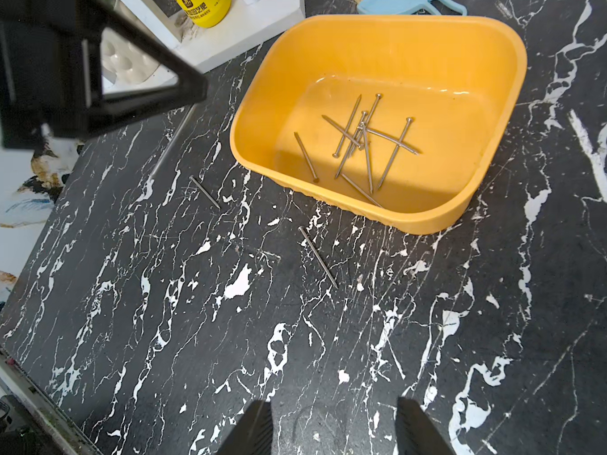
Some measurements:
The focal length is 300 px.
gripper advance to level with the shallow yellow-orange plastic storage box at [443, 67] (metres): 0.254
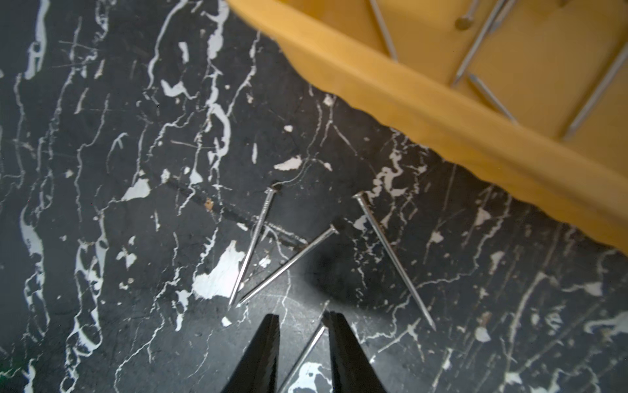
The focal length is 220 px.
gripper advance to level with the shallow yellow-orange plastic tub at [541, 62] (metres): 0.046
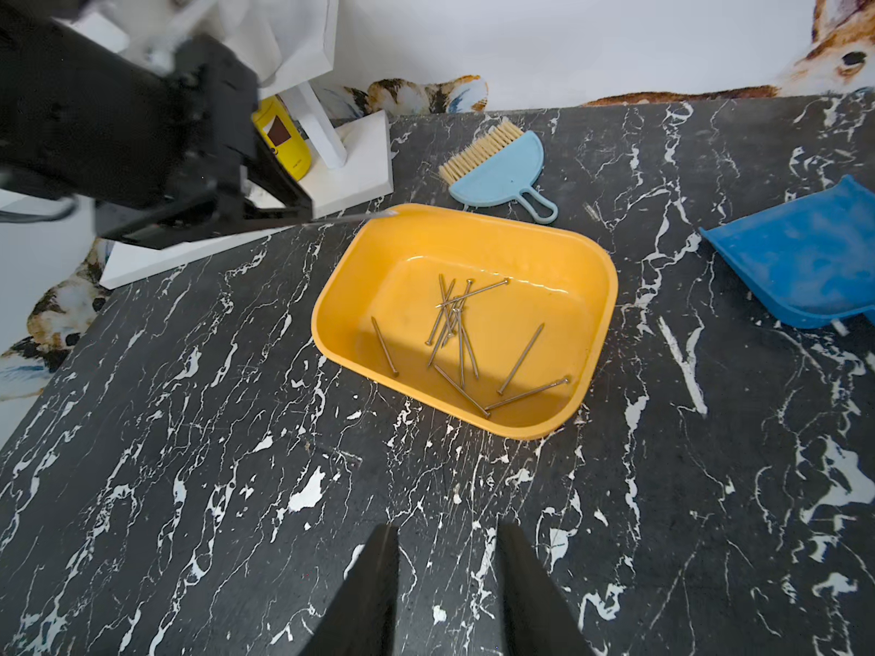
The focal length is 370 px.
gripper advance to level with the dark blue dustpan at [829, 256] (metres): 0.231
